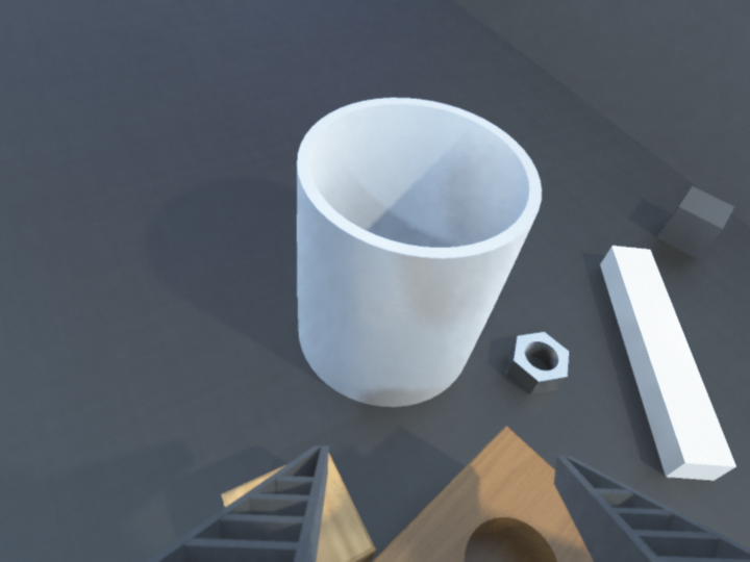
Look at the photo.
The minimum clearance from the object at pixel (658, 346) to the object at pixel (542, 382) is 30 mm.
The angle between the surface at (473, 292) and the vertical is 0 degrees.
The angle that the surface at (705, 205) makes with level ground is 0 degrees.
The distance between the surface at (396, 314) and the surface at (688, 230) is 175 mm.
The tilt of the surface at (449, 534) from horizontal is 0 degrees.
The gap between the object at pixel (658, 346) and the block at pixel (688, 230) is 27 mm.
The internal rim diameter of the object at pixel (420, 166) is 61 mm.
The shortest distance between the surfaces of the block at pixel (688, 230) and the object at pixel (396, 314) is 113 mm.
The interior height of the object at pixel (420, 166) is 75 mm.
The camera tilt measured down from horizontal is 50 degrees.
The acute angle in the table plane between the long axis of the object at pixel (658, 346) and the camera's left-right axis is 88 degrees.
